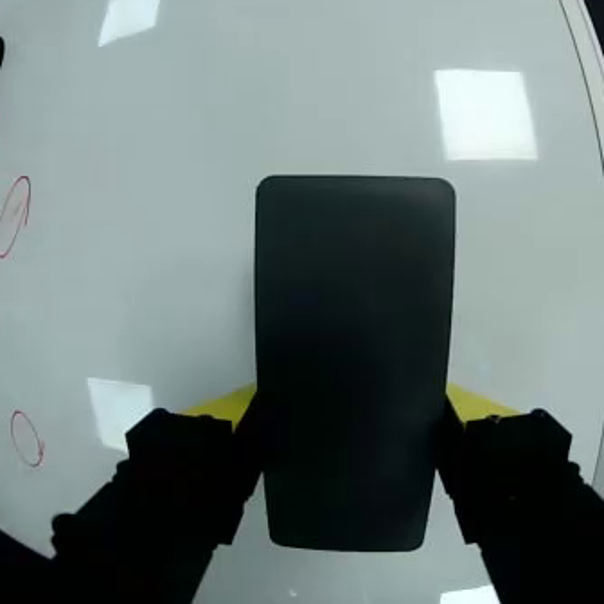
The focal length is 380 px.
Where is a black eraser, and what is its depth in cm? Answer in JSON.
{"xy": [351, 358], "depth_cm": 8.9}
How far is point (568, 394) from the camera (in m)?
0.146
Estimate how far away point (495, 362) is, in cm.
14.9
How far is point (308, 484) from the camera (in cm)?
9.1
